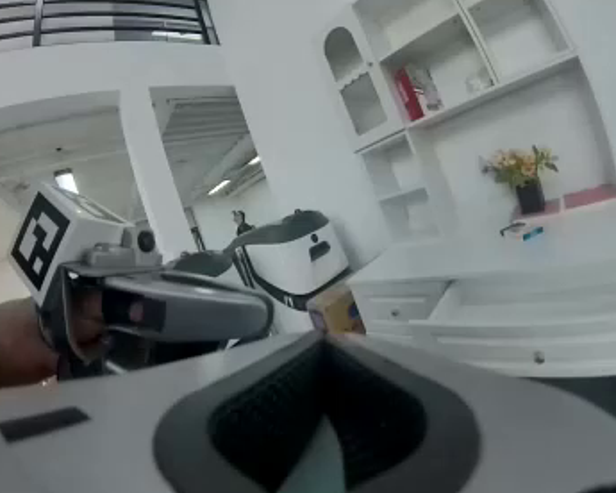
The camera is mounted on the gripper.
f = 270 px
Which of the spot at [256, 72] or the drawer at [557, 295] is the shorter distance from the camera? It looks like the drawer at [557, 295] is nearer.
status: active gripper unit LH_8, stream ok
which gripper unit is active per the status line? LH_8
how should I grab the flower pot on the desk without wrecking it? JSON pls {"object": "flower pot", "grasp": "close gently around the dark pot, below the flowers", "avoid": "squeezing the blooms or stems", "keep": "upright while lifting"}
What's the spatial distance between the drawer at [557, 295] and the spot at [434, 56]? The distance is about 112.6 centimeters.
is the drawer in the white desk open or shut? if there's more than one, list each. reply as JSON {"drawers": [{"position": "left", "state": "shut"}, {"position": "right", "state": "open"}]}
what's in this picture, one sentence A wrist-level view over a gripper's jaws shows a white desk with drawers and shelves, a pot of flowers on top, and at left a hand holding another gripper device with a square black-and-white marker.
